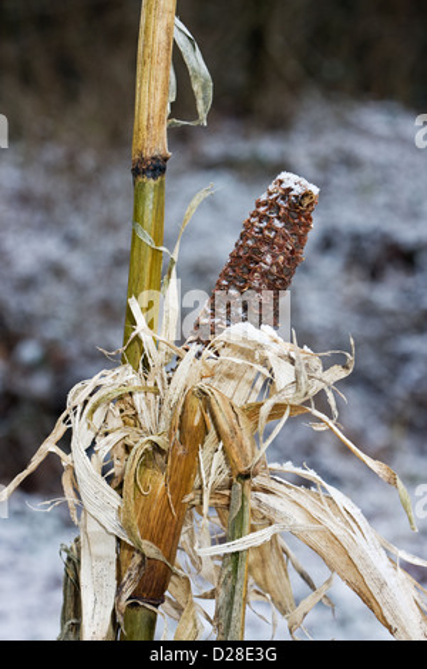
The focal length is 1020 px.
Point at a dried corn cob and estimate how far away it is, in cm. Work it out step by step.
Location: (261, 259)
Opposite edges: (204, 342), (305, 180)
Size in pixels = sqrt((305 - 204)^2 + (342 - 180)^2) = 191 px
Real size: about 11.9 cm
Depth = focal length * real size / size in pixels = 1020 * 11.9 / 191 = 63.5 cm
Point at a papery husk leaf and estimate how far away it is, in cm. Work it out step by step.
Location: (97, 580)
Opposite edges: (91, 515), (98, 639)
Size in pixels = sqrt((98 - 91)^2 + (639 - 515)^2) = 124 px
Real size: about 7.7 cm
Depth = focal length * real size / size in pixels = 1020 * 7.7 / 124 = 63.3 cm
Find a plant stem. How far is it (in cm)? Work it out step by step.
Location: (235, 567)
Opposite edges: (229, 639), (242, 477)
Size in pixels = sqrt((242 - 229)^2 + (639 - 477)^2) = 163 px
Real size: about 9.5 cm
Depth = focal length * real size / size in pixels = 1020 * 9.5 / 163 = 59.4 cm
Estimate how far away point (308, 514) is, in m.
0.658
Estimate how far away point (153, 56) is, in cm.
62.8
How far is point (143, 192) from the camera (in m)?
0.634
